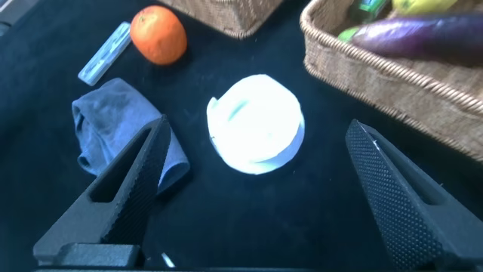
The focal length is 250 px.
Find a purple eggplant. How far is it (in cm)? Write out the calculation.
Location: (441, 37)
Edges: (416, 17), (416, 58)
Size in the image = 58 − 17 = 41 px
Real size ≈ 3.7 cm
Distance = focal length × real size ÷ size in the image = 250 × 3.7 ÷ 41 = 22.6 cm
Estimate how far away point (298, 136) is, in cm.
26.0
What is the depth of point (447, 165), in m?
0.22
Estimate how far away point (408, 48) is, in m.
0.24
